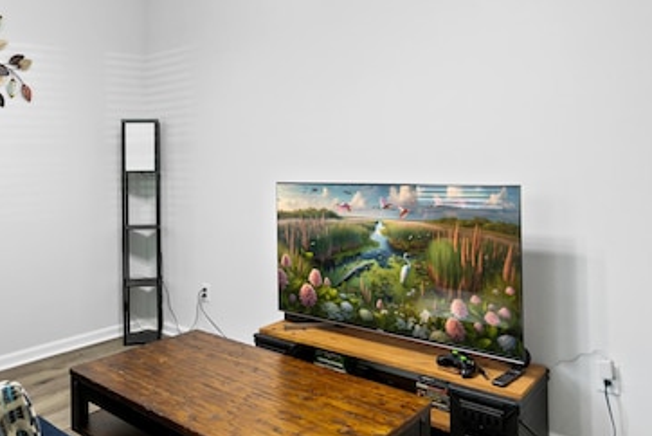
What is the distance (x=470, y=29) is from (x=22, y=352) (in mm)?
3109

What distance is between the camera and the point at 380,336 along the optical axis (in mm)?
2745

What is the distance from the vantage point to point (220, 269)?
3586 millimetres

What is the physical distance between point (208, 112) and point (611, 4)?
225cm

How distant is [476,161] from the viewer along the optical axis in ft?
8.63

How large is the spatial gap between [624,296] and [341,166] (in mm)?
1346

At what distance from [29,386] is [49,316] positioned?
21.6 inches

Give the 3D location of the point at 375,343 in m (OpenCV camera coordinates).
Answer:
(0.21, 0.57, 2.69)

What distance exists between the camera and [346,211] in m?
2.66

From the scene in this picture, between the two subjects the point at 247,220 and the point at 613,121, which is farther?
the point at 247,220

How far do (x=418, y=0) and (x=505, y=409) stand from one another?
1.82m

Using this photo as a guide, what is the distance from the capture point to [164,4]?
3704 mm

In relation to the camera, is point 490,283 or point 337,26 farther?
point 337,26

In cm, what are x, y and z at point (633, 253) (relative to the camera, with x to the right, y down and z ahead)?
(114, 12, 236)

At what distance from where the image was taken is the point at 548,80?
2.45 meters

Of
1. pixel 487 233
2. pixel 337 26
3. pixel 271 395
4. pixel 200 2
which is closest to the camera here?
pixel 271 395

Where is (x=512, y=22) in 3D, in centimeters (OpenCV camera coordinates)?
(79, -86, 249)

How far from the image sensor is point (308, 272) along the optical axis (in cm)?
279

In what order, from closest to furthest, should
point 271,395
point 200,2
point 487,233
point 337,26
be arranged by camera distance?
point 271,395 < point 487,233 < point 337,26 < point 200,2

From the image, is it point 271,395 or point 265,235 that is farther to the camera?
point 265,235

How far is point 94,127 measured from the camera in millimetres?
3502

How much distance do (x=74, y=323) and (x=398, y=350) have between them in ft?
7.15

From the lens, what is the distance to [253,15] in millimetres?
3272
